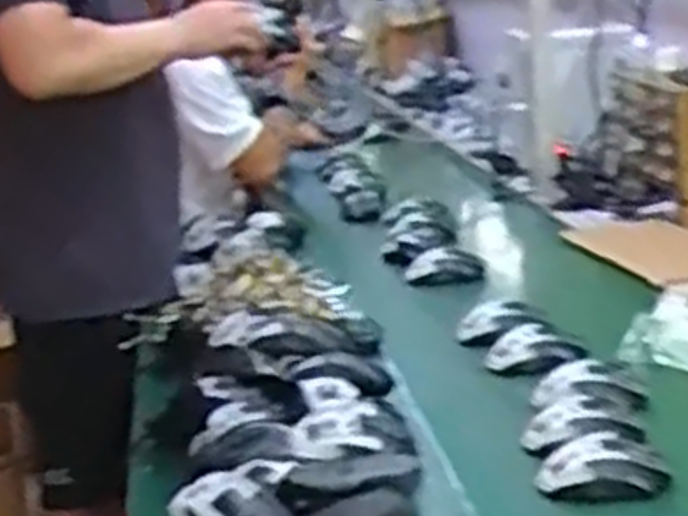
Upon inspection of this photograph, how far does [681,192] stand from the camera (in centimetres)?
189.7

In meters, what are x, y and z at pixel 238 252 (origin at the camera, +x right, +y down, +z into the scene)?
(-0.159, -0.008, 1.901)

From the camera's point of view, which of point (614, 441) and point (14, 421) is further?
point (14, 421)

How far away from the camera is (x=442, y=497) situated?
1.135 m

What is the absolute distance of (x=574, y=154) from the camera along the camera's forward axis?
2320 millimetres

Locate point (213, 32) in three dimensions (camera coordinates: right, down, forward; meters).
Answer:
(-0.167, -0.288, 1.624)

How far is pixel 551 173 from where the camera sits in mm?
2352

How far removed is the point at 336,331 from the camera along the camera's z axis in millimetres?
1374

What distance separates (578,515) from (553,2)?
4.325ft

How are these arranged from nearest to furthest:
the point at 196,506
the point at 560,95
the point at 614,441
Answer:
the point at 196,506, the point at 614,441, the point at 560,95

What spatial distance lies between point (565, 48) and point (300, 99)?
674mm

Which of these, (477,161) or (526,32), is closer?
(526,32)

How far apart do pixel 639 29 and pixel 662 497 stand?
1.277 metres

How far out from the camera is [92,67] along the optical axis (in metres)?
1.564

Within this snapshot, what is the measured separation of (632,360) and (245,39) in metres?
0.660

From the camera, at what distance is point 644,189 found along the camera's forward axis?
2146 millimetres

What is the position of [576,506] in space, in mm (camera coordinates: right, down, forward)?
(204, 218, 1101)

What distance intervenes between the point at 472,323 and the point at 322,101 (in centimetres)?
136.4

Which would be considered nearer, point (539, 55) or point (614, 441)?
point (614, 441)

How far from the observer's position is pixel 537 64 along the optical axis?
226.2cm

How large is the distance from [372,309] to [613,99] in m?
0.729

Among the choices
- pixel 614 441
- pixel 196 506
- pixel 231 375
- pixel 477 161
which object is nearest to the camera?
pixel 196 506

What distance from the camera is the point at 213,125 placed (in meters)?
2.557
